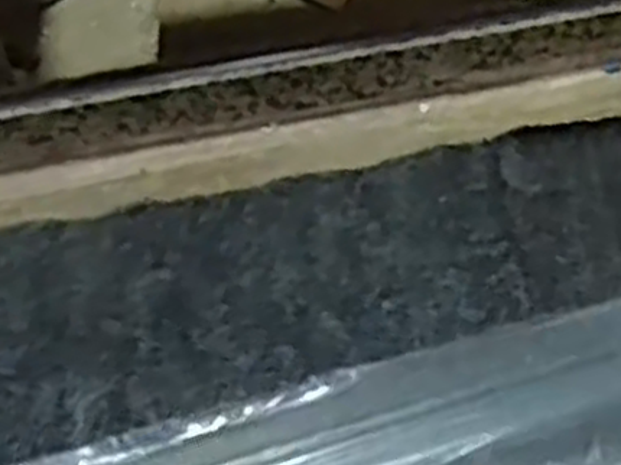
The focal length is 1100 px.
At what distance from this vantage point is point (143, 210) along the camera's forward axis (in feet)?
1.338

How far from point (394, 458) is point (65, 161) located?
0.190 m

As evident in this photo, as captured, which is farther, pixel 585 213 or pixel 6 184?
pixel 6 184

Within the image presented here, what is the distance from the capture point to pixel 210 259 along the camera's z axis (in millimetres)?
395

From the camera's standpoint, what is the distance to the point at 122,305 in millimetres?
387

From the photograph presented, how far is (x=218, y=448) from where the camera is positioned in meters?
0.320

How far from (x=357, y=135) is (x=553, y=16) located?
88mm

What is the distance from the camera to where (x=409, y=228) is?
0.391 meters

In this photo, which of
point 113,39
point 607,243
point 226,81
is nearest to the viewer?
point 607,243

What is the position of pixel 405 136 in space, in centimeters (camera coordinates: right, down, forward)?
(3.7, -3.7, 42.7)

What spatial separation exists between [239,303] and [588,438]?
0.127 m

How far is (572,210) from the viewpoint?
0.384m

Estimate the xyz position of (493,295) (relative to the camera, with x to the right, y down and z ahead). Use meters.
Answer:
(0.061, 0.021, 0.367)

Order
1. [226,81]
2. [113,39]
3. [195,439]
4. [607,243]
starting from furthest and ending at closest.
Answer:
[113,39] > [226,81] > [607,243] > [195,439]

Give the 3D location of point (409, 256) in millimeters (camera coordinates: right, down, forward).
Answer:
(35, 8, 384)

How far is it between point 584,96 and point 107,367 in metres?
0.206

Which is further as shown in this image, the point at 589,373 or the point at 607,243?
the point at 607,243

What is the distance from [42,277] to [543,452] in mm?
188

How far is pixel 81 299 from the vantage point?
391 mm

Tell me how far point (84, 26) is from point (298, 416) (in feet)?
0.786

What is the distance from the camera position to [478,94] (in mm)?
435

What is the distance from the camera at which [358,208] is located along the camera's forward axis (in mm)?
399

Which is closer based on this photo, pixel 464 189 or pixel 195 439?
pixel 195 439
